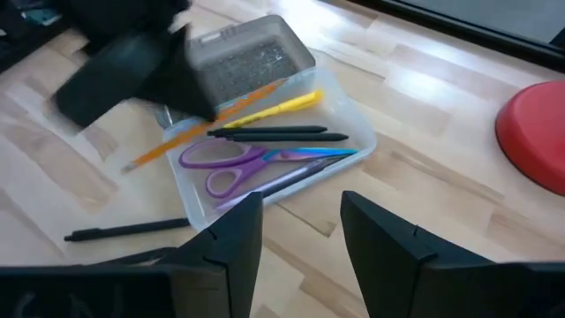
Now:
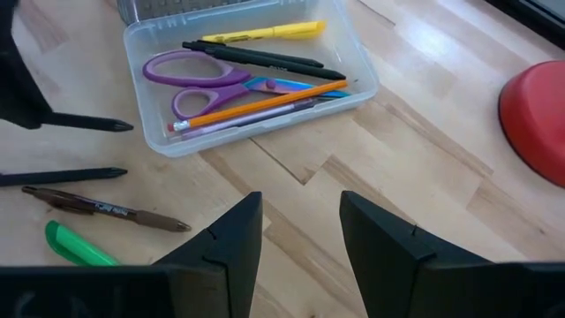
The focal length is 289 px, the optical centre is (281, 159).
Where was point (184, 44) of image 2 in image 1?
[208, 133]
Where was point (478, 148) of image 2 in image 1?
[486, 177]
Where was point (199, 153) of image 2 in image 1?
hidden
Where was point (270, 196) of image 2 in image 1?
[300, 252]
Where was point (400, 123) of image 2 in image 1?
[405, 166]
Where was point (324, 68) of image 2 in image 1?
[327, 131]
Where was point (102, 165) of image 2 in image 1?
[157, 247]
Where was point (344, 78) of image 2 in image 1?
[347, 137]
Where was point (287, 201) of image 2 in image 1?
[315, 255]
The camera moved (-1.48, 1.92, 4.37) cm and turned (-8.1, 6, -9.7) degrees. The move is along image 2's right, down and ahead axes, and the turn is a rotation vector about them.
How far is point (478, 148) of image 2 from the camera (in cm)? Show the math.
Same point in image 1: (486, 177)
Lens distortion: small
Corrected for the turn = (486, 177) rotated by (8.1, -6, 9.7) degrees = (440, 166)
Shift in x = 440 − 478 = -38 px
Pixels from centre = 440 − 281 = 159 px
Depth = (focal length × move right − pixels from centre × move ahead) ÷ shift = (289 × (-1.48) − 159 × 4.37) ÷ (-38) = (-427.72 − 694.83) ÷ (-38) = -1122.55 ÷ (-38) = 29.5 cm
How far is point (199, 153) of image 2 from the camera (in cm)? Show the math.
Same point in image 1: hidden, so can't triangulate
Depth ≈ 26.8 cm
